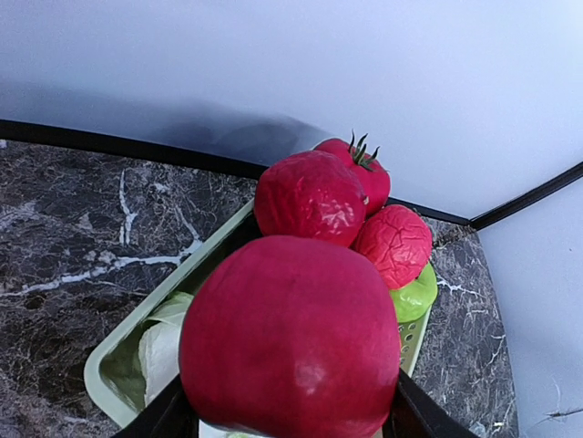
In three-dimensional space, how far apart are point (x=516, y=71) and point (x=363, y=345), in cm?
38.2 centimeters

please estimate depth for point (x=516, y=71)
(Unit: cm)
26.9 centimeters

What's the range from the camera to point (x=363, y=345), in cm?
7.3 centimeters

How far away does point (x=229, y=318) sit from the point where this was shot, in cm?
7.4 centimeters

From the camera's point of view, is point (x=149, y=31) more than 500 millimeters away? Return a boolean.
false

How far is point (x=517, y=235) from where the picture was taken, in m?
0.691 meters

